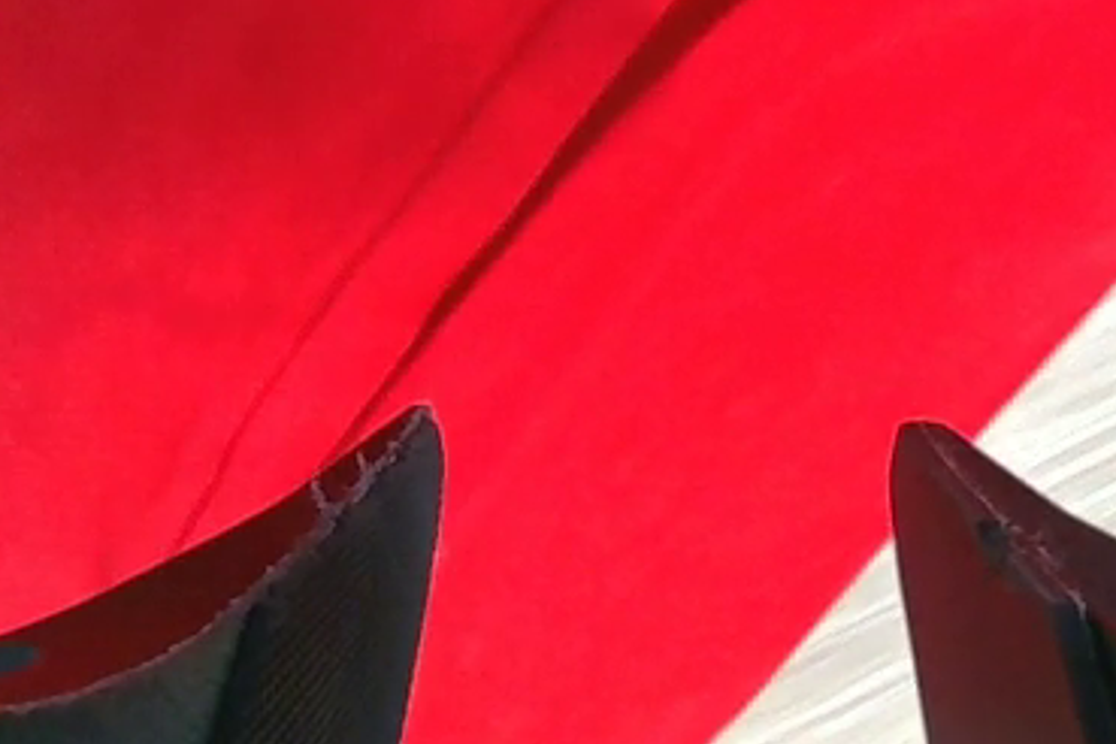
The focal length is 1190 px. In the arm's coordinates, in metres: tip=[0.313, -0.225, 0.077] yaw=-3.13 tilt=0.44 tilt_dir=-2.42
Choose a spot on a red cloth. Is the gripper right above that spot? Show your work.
Red cloth: at (654, 10)
Where the gripper would land: (541, 184)
Gap right in the picture ≈ 0.021 m
Gap up in the picture ≈ 0.029 m
Picture right, in the arm's axes = (cos(yaw), sin(yaw)) = (cos(-3.13), sin(-3.13)) = (-1.000, -0.012)
Picture up, in the arm's axes = (-sin(yaw), cos(yaw)) = (0.012, -1.000)
Move = gap right × picture right + gap up × picture up = 0.021 × (-1.000, -0.012) + 0.029 × (0.012, -1.000) = (-0.021, -0.029) m
Target = tip + move = (0.313, -0.225) + (-0.021, -0.029) = (0.292, -0.254) m
Length of the move = √((-0.021)² + (-0.029)²) = 0.036 m
Lined up (within 0.02 m)? 0.036 ≥ 0.02, so no
